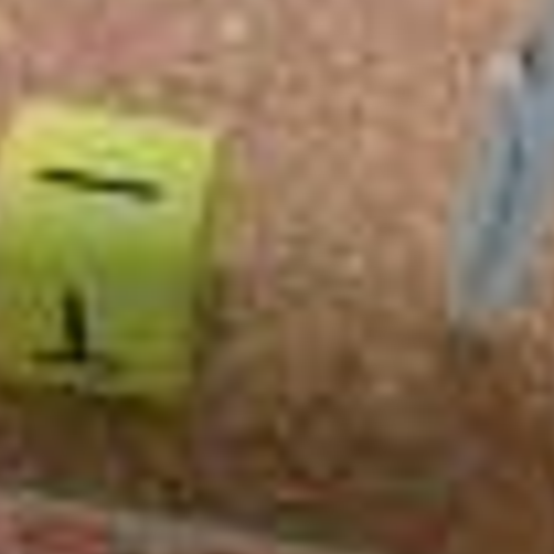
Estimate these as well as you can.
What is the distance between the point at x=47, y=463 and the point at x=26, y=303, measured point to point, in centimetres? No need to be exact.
3 centimetres
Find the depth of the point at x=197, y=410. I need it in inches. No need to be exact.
7 inches
